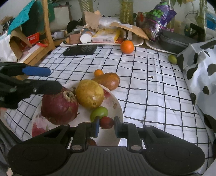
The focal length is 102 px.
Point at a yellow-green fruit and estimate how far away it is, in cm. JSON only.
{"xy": [89, 94], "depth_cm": 18.1}
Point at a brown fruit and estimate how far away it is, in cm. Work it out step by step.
Pixel: (108, 80)
Opposite edges: (100, 74), (118, 85)
Size in the image = sqrt((118 - 100)^2 + (85 - 74)^2) = 21 px
Actual size ≈ 5.1 cm
Depth = focal length * actual size / size in the image = 102 * 5.1 / 21 = 24.8 cm
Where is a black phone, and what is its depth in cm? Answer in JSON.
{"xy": [80, 50], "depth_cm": 38.5}
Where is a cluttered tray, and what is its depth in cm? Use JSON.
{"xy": [102, 43], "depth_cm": 39.0}
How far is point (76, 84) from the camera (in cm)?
23.3
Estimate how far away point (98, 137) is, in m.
0.177
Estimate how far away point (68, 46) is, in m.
0.446
